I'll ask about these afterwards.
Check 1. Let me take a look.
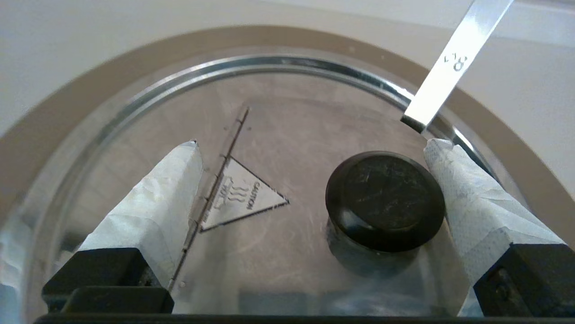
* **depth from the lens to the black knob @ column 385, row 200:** 12 cm
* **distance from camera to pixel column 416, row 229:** 12 cm
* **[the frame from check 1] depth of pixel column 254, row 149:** 17 cm
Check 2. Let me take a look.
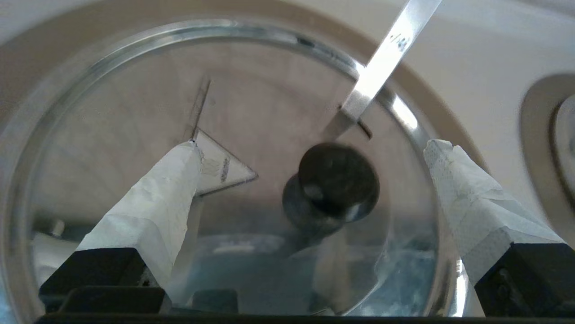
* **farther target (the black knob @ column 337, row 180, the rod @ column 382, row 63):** The rod
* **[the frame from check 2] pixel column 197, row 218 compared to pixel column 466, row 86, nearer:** Pixel column 197, row 218
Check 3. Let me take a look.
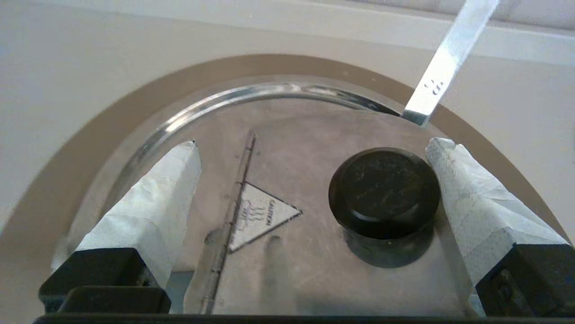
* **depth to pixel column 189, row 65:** 24 cm
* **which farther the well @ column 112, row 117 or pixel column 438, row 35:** Pixel column 438, row 35
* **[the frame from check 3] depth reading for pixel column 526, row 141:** 24 cm
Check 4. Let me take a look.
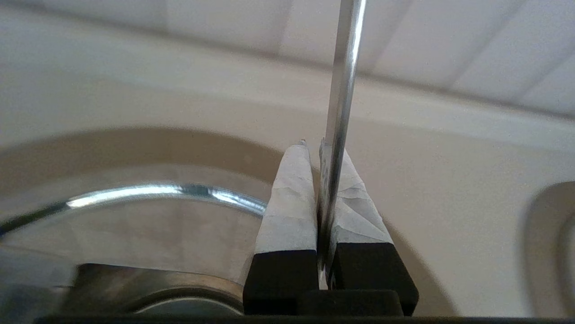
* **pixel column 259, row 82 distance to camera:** 23 cm
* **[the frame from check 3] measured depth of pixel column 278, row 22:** 29 cm
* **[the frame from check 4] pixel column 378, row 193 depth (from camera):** 22 cm
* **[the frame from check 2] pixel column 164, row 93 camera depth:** 17 cm
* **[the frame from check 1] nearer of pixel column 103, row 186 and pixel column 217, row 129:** Pixel column 103, row 186
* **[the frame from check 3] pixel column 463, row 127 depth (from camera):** 23 cm
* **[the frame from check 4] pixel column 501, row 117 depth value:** 29 cm
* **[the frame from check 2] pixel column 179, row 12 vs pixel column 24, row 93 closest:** Pixel column 24, row 93
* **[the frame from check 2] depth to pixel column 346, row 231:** 17 cm
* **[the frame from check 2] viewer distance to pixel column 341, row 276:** 15 cm
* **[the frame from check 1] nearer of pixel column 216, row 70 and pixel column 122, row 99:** Pixel column 122, row 99
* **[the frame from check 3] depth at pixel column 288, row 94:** 22 cm
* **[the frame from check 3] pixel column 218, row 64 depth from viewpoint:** 24 cm
